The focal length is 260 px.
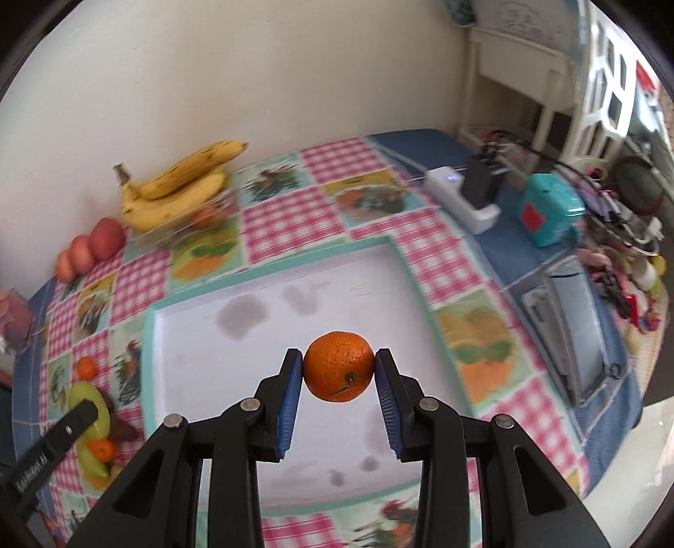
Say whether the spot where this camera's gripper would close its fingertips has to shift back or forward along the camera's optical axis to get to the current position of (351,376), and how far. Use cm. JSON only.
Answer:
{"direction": "back", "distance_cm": 2.2}

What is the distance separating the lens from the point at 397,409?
0.248ft

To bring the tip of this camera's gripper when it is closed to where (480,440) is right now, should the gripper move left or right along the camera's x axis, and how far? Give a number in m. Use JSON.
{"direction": "right", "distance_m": 0.045}

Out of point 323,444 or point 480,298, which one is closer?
point 323,444

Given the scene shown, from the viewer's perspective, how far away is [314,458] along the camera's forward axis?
0.596ft

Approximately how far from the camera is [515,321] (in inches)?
9.00

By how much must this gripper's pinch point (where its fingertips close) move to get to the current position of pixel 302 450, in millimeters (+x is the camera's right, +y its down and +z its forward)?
(-29, 98, 56)

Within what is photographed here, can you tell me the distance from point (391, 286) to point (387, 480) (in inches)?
7.23

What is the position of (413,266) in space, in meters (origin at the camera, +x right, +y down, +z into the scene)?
(0.084, -0.025, 0.271)

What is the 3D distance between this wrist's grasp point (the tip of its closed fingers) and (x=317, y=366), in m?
0.023

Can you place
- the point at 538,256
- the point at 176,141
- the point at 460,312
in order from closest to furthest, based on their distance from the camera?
the point at 460,312
the point at 538,256
the point at 176,141

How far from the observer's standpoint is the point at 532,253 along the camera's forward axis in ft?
0.880

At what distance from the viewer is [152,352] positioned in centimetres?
22.2

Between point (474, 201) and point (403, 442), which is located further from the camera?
point (474, 201)

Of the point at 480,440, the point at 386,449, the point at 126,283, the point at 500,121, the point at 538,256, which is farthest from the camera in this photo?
the point at 500,121

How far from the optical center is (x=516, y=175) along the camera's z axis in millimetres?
363

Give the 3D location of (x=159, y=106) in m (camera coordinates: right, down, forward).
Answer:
(-0.282, -0.293, 0.262)

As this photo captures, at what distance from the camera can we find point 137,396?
0.704 ft

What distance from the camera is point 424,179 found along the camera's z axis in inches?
13.18

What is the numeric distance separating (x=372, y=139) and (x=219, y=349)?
43.3 centimetres

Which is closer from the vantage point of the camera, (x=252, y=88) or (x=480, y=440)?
(x=480, y=440)

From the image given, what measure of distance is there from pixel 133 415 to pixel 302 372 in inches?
10.07

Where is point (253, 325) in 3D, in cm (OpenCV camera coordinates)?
(-8.2, 3.6, 24.7)

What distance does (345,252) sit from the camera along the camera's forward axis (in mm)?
263

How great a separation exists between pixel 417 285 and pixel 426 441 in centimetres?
17.7

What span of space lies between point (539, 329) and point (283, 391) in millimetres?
278

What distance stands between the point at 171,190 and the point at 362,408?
36.6cm
